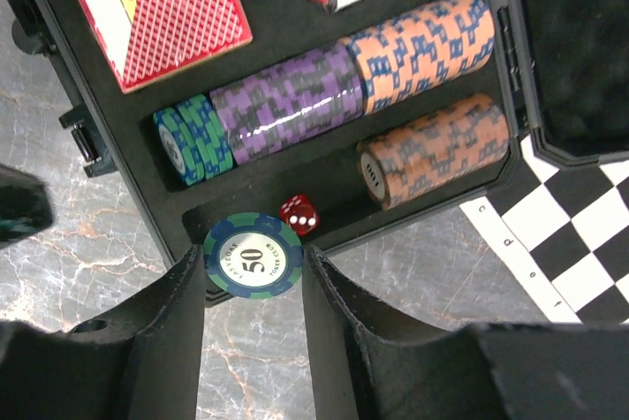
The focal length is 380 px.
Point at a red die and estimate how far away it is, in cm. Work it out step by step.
Location: (299, 214)
Edges: (288, 200), (311, 231)
Apparent size = √((311 - 288)² + (231 - 200)²) = 39 px
True size ≈ 2.2 cm
Distance from the camera = focal length · true size / apparent size = 380 · 2.2 / 39 = 21.4 cm
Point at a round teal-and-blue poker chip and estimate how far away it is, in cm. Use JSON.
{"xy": [252, 243], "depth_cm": 14.3}
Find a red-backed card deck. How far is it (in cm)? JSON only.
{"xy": [161, 33], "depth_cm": 17.0}
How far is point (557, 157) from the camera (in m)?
0.209
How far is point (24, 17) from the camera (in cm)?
17.1
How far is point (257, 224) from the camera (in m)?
0.140
